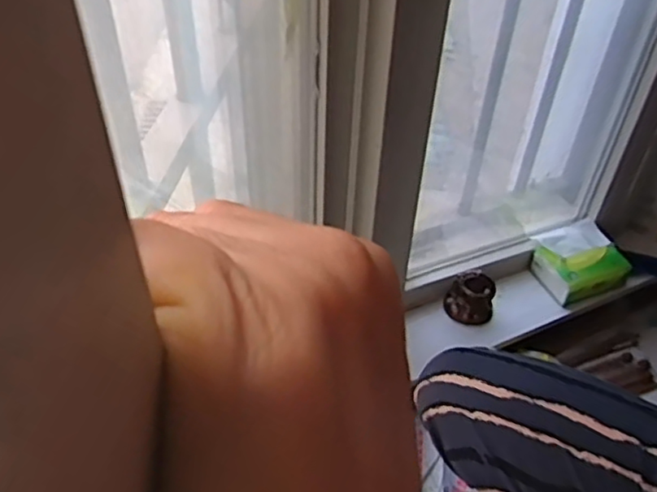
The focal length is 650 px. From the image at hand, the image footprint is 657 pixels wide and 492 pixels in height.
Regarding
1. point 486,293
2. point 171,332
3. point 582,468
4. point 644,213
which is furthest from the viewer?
point 644,213

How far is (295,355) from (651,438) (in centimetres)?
64.5

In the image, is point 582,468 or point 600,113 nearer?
point 582,468

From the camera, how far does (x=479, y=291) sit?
1007 mm

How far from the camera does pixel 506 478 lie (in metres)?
0.661

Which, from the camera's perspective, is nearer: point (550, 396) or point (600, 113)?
point (550, 396)

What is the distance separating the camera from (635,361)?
42.63 inches

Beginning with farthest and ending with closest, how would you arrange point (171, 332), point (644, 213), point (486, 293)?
point (644, 213) → point (486, 293) → point (171, 332)

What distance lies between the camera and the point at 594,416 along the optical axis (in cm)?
64.5

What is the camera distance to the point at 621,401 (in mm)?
660

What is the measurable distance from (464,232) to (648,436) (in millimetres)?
586

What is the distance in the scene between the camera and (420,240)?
3.772 feet

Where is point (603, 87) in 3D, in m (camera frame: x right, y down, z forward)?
(0.447, -0.258, 1.049)

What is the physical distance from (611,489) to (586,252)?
525 millimetres

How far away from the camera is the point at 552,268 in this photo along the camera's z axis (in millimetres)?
1051

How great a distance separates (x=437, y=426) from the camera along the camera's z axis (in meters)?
0.716

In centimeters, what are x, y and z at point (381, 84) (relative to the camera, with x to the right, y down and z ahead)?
(5.4, -16.6, 66.0)

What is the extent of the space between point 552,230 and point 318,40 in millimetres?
672

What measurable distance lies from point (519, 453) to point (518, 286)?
1.531ft

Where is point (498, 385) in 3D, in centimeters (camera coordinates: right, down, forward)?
(18.0, 14.8, 68.6)

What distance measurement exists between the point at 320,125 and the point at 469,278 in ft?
1.523

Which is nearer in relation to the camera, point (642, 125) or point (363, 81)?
point (363, 81)

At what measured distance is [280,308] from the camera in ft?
0.295
